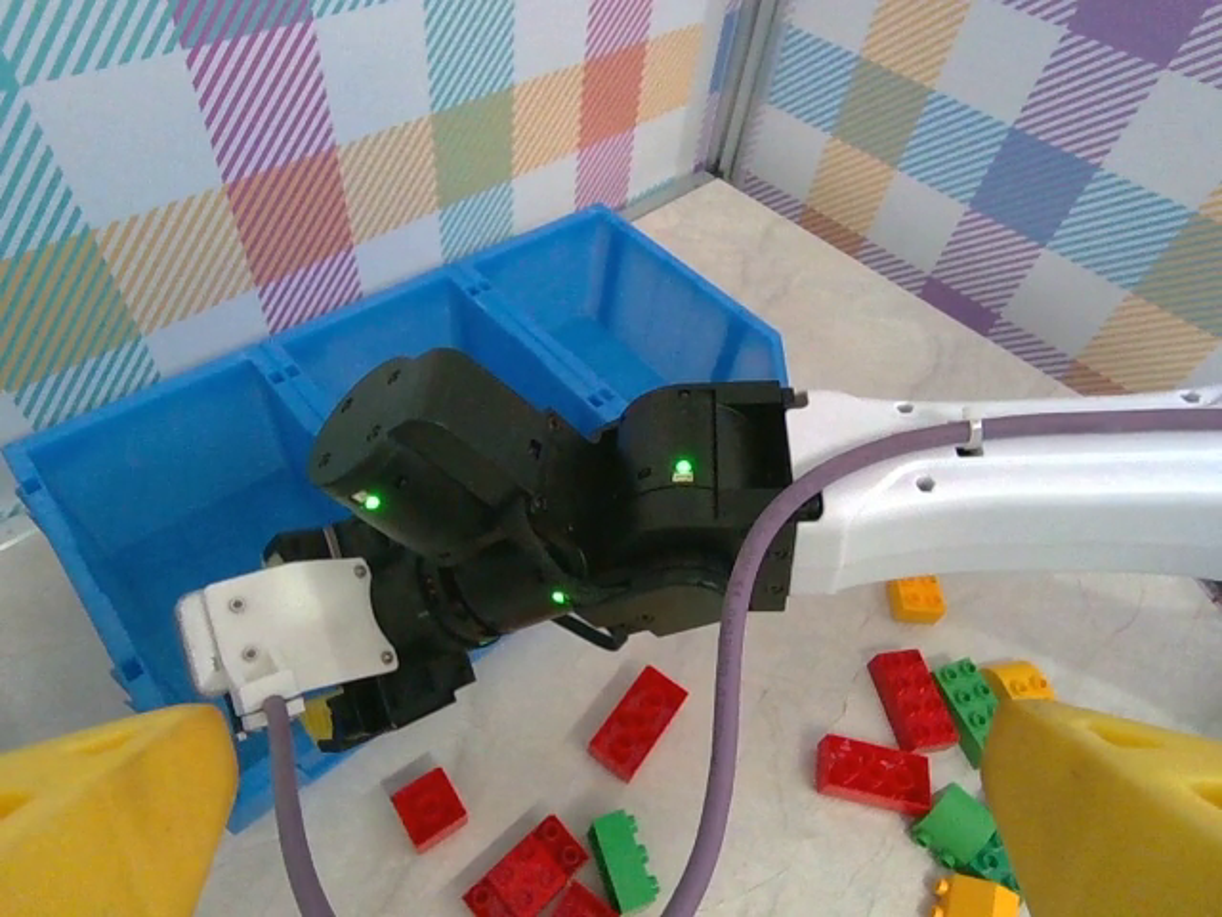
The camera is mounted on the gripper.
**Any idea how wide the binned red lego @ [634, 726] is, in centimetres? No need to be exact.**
about 3 cm

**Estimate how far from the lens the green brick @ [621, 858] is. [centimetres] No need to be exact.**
about 40 cm

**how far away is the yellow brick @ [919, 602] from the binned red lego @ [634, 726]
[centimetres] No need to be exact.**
about 23 cm

